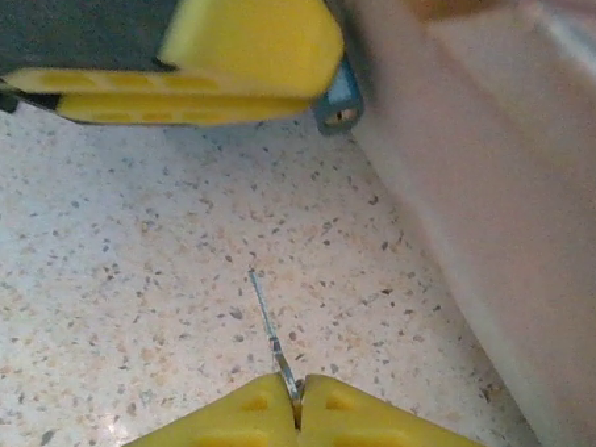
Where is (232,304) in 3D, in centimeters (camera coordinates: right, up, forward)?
(-2.2, -2.7, 17.0)

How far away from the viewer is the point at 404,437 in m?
0.07

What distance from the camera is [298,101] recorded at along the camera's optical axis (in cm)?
12.7

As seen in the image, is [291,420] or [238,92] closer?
[291,420]

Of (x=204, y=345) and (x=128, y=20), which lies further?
(x=204, y=345)

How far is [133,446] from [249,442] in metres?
0.02

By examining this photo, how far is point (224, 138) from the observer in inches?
8.08

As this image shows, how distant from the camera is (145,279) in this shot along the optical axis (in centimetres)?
18.4

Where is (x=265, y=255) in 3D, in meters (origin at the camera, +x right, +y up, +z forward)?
(-0.011, -0.011, 0.176)

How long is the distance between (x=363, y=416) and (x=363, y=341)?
78mm

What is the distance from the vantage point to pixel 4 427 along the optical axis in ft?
0.56

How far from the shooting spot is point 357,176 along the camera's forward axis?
0.592 feet

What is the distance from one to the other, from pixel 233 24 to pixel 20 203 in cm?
17.2

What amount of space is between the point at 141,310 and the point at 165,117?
0.246 feet

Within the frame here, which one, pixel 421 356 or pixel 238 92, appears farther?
pixel 421 356

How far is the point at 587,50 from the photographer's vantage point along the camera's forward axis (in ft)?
0.20

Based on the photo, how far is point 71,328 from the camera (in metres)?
0.18

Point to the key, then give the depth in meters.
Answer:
(267, 317), 0.163 meters
